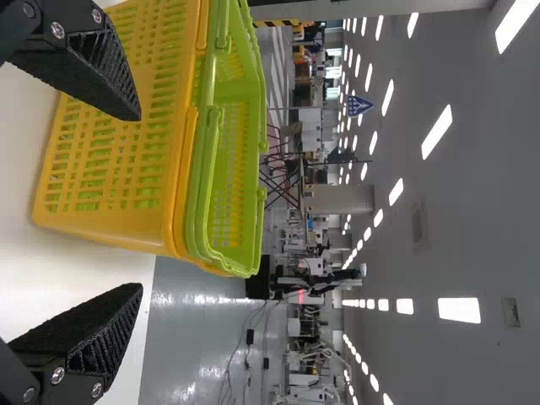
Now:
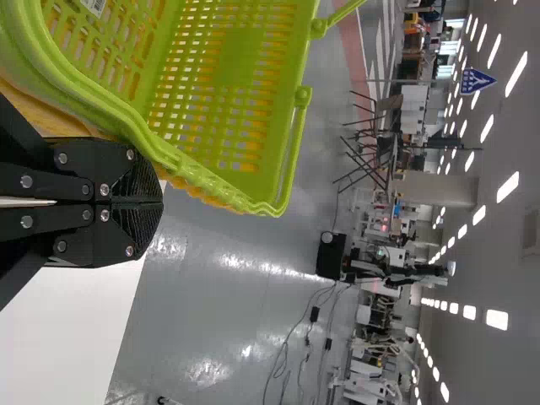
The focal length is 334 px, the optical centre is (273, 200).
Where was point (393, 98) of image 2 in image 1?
[294, 125]
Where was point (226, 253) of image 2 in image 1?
[163, 294]
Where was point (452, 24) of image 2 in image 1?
[333, 53]
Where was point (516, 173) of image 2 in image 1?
[400, 179]
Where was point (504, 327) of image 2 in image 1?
[411, 312]
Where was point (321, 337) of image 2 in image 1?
[258, 359]
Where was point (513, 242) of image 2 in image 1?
[407, 238]
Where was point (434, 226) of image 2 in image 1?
[344, 232]
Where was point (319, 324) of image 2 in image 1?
[255, 346]
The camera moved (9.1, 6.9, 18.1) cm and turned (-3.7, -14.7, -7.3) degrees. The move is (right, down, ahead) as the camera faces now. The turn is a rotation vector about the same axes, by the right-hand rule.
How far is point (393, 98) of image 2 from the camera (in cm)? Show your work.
In image 1: (294, 125)
Lens distortion: small
Without the rotation = (294, 125) rotated by (3.7, 14.7, 7.3) degrees = (396, 106)
Disparity in y = 106 - 98 = 8 px, too small to triangulate
Depth ≈ 466.5 cm
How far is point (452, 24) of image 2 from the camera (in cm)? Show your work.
In image 1: (333, 53)
Lens distortion: small
Without the rotation = (333, 53) rotated by (3.7, 14.7, 7.3) degrees = (454, 27)
Disparity in y = 27 - 24 = 3 px, too small to triangulate
Depth ≈ 823.9 cm
